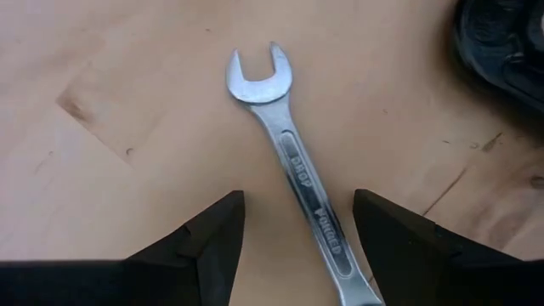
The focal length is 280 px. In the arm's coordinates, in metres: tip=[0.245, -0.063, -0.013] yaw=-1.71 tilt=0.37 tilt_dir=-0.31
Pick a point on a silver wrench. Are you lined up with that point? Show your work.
Silver wrench: pixel (288, 161)
Where the gripper would land: (299, 203)
Offset right in the picture ≈ -0.004 m
Offset up in the picture ≈ 0.017 m
Picture right, in the arm's axes = (cos(yaw), sin(yaw)) = (cos(-1.71), sin(-1.71)) = (-0.139, -0.990)
Picture up, in the arm's axes = (-sin(yaw), cos(yaw)) = (0.990, -0.139)
Move = offset right · picture right + offset up · picture up = -0.004 · (-0.139, -0.990) + 0.017 · (0.990, -0.139) = (0.017, 0.002) m
New position = tip + move = (0.245, -0.063) + (0.017, 0.002) = (0.262, -0.061) m
Distance to move = √(0.017² + 0.002²) = 0.017 m
Lined up (within 0.02 m)? 0.017 < 0.02, so yes
